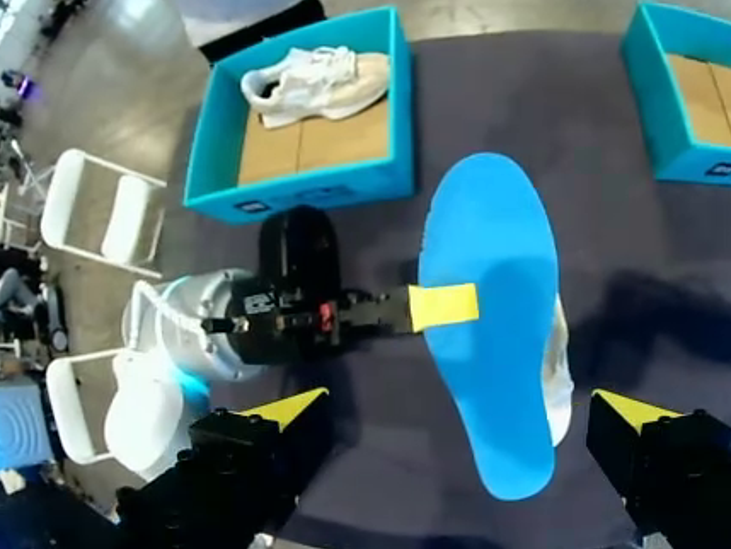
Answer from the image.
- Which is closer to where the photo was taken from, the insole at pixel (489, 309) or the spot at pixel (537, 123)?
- The insole at pixel (489, 309).
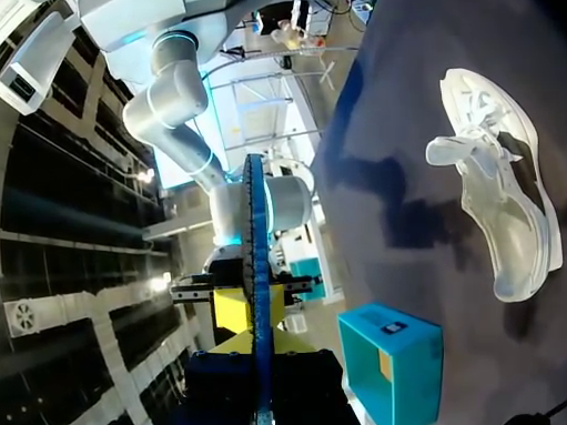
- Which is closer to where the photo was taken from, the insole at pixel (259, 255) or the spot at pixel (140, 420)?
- The insole at pixel (259, 255).
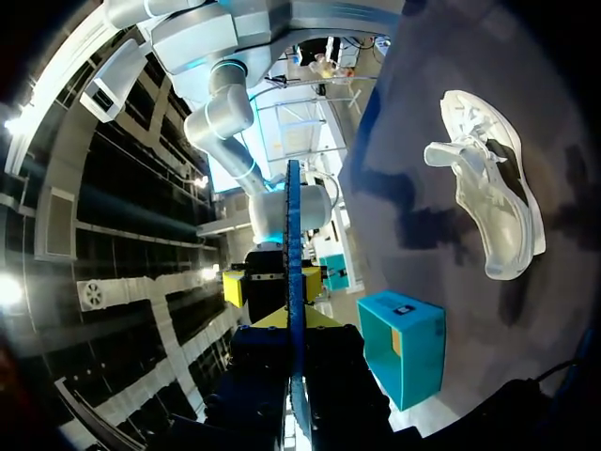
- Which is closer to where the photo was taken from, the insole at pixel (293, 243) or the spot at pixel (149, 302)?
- The insole at pixel (293, 243).
